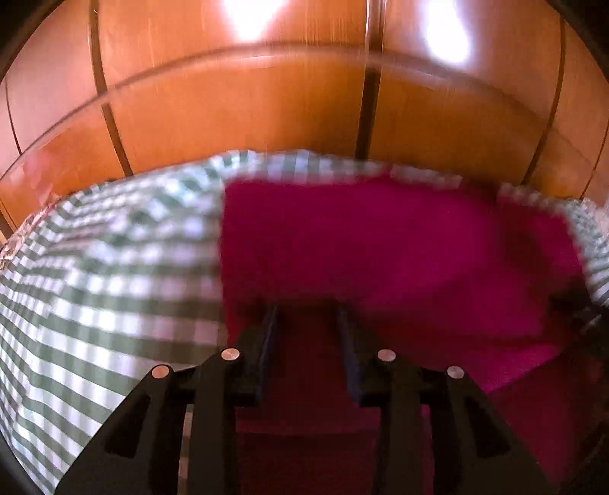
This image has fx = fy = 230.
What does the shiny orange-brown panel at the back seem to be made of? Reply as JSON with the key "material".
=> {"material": "polished wood"}
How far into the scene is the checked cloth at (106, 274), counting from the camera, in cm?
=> 15.4 cm
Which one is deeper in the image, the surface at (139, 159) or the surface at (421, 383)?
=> the surface at (139, 159)
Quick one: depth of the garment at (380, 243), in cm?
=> 16.2 cm
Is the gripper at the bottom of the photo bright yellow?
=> No, the gripper is black.
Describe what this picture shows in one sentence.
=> A black gripper is held over a crimson piece of fabric lying on a green-and-white checked cloth, with a shiny, curved, orange-brown panel behind.
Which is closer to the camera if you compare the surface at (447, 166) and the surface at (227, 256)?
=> the surface at (227, 256)
